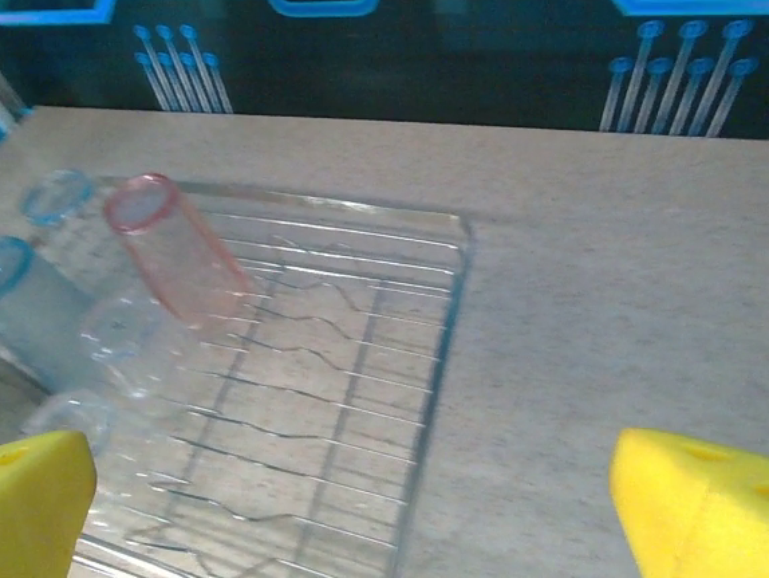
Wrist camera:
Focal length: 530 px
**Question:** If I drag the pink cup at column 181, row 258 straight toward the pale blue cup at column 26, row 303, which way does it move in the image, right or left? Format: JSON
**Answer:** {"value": "left"}

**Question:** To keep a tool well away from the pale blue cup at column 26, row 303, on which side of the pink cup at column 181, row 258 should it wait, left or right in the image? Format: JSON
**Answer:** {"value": "right"}

